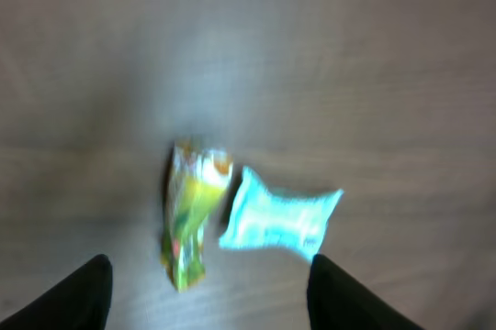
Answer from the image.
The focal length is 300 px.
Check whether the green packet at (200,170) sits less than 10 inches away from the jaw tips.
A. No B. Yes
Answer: B.
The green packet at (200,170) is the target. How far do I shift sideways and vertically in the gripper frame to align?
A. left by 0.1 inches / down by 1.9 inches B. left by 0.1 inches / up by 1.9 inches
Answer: A.
